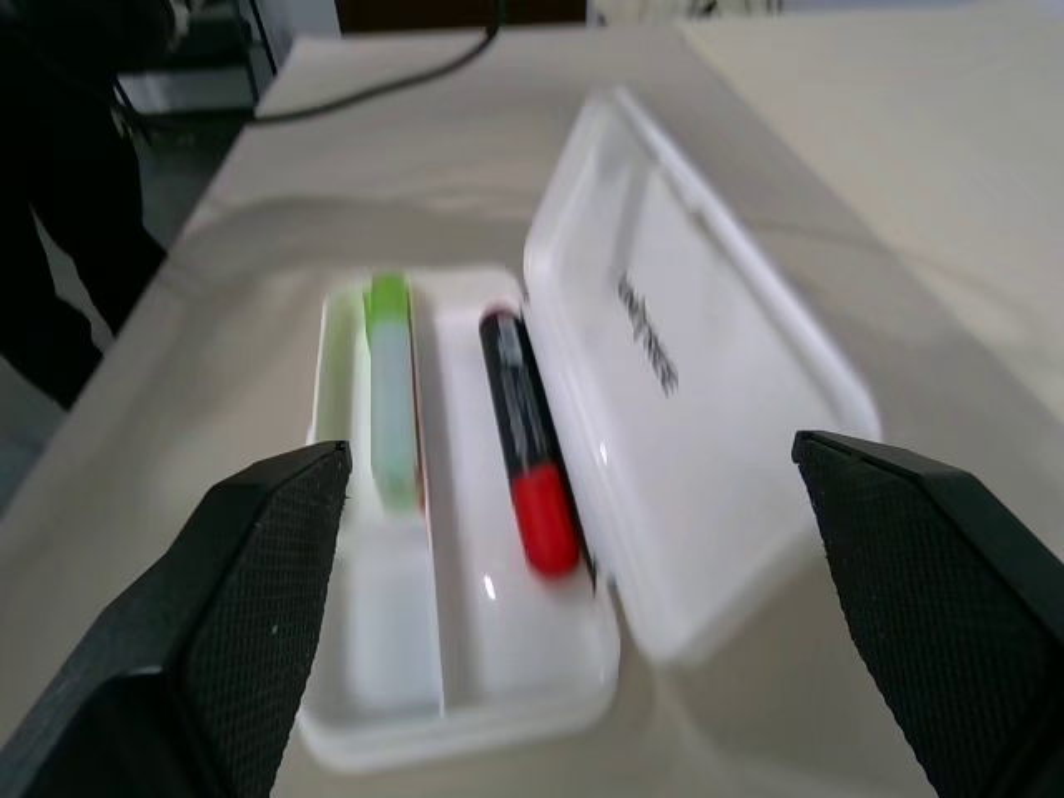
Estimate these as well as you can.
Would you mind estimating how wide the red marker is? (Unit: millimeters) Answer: ~19 millimeters
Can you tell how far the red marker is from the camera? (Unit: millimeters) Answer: ~213 millimeters
